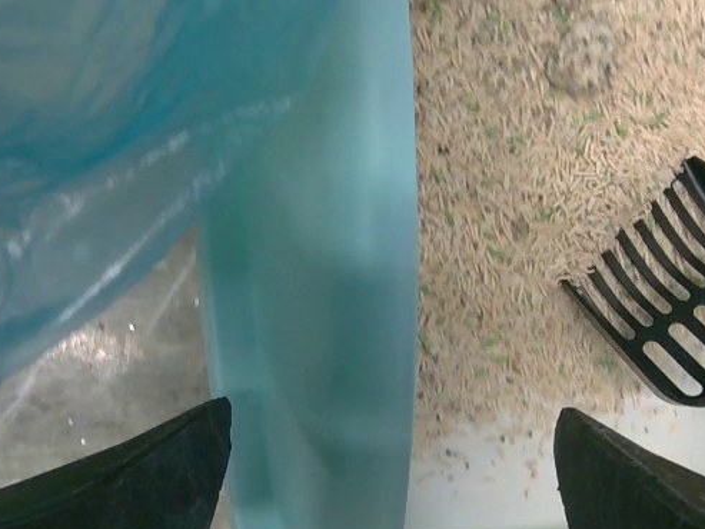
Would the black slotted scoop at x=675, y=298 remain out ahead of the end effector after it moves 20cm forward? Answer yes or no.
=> No.
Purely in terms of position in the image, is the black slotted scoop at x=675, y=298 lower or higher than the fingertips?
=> Higher.
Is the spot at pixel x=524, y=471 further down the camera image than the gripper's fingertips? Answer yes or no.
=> Yes.
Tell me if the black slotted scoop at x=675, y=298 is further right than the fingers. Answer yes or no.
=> Yes.
